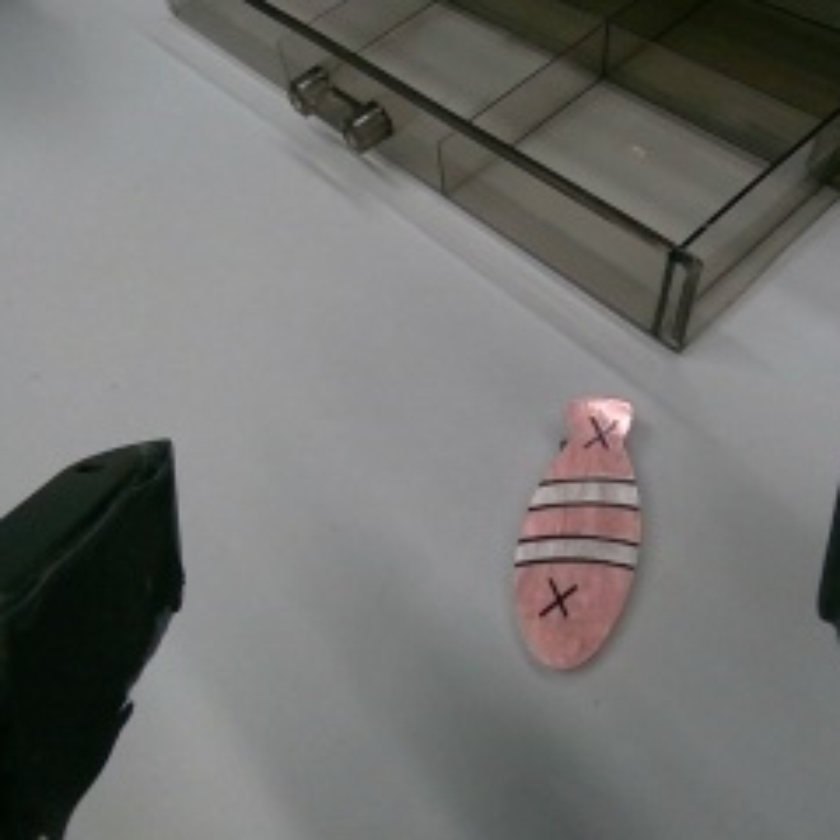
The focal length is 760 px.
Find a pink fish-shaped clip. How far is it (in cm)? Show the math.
Location: (579, 530)
Endpoints: (577, 400), (577, 663)
Span in the image = 663 − 400 = 263 px
Physical span ≈ 5.5 cm
Depth = focal length × physical span ÷ span in the image = 760 × 5.5 ÷ 263 = 15.9 cm
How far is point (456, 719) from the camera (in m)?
0.138
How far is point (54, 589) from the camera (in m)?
0.065
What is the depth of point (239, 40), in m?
0.246
